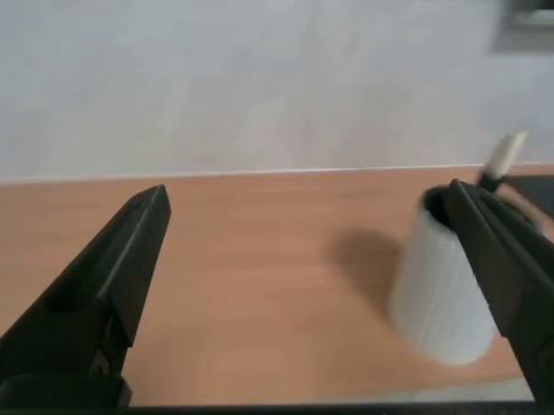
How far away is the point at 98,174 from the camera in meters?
0.87

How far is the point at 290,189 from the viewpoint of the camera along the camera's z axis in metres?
0.84

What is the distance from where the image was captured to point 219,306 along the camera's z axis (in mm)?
553

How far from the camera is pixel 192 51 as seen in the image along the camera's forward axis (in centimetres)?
74.9

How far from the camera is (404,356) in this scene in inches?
19.38

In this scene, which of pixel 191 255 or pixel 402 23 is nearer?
pixel 191 255

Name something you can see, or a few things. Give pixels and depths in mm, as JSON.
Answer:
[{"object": "holder", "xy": [441, 283], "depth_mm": 438}, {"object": "handle", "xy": [504, 155], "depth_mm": 392}]

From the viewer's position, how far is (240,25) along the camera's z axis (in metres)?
0.74

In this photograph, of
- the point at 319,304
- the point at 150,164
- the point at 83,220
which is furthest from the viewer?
the point at 150,164

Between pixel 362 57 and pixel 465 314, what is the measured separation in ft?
1.90

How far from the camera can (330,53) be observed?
2.591ft

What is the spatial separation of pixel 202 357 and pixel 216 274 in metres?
0.15

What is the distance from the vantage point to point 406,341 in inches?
20.11

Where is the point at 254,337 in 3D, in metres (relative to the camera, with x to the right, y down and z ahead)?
(-0.031, 0.177, 0.509)

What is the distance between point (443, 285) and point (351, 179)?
1.594ft

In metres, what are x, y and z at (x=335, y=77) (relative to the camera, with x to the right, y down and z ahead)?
(0.127, -0.284, 0.820)

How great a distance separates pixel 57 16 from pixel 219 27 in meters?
0.29

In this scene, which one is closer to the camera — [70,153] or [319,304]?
[319,304]
